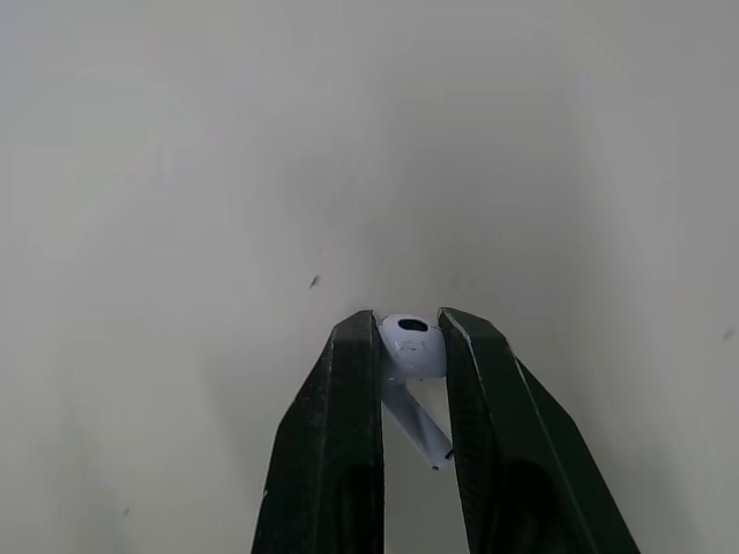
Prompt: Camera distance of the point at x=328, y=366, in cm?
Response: 7.6 centimeters

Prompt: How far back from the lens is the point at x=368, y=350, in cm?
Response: 7.8 centimeters

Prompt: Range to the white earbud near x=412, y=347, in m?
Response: 0.090 meters

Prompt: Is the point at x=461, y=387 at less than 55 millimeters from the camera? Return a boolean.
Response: False

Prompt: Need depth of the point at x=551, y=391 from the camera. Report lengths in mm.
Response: 103 millimeters

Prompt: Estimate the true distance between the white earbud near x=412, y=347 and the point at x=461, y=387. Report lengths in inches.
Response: 0.5 inches

